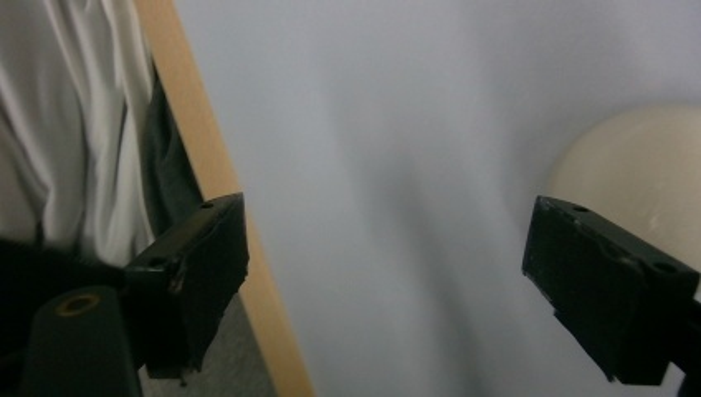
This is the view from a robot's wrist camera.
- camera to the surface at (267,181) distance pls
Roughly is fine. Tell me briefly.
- It's roughly 183 mm from the lens.
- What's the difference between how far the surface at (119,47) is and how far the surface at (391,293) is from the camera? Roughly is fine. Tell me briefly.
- 50 mm behind.
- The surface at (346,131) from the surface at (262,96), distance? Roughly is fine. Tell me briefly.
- About 47 mm, straight-line.
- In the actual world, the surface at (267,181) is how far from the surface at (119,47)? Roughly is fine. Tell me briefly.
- I get 141 mm.
